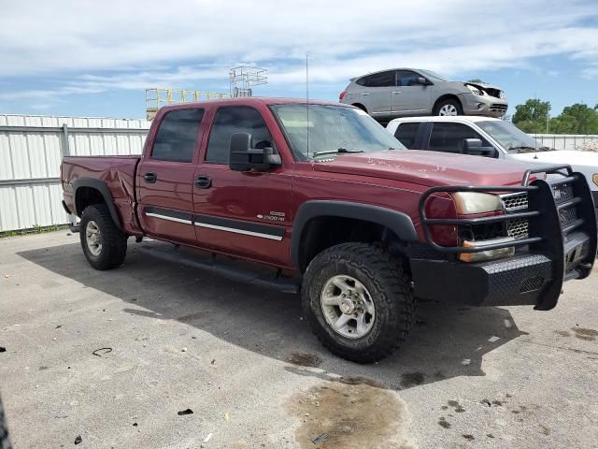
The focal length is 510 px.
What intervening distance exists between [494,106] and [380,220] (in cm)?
861

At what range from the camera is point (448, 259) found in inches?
128

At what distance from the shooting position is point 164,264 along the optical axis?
6.88m

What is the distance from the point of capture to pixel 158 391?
3.37 m

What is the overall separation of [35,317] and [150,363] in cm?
179

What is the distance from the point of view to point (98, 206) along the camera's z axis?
6.40 m

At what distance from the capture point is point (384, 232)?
3777 mm

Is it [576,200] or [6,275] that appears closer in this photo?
[576,200]

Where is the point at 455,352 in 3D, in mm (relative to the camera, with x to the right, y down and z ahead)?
(1214, 989, 3939)

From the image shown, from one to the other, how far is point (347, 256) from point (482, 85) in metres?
8.61

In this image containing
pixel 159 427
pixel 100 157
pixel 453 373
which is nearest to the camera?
pixel 159 427

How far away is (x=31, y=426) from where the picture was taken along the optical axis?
2.99 metres

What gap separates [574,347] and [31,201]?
32.8ft

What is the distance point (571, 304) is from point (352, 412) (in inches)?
121

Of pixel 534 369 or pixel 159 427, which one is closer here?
pixel 159 427

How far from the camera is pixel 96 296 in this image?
5.50 m

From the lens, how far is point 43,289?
230 inches

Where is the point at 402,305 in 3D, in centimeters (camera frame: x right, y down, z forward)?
(70, 55, 346)

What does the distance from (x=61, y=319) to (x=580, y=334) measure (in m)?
4.64

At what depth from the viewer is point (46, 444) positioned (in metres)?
2.80

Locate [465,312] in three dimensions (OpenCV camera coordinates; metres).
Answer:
(1.57, 0.83, 4.79)

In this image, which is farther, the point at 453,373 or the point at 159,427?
the point at 453,373

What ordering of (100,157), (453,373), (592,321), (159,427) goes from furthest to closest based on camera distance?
(100,157), (592,321), (453,373), (159,427)
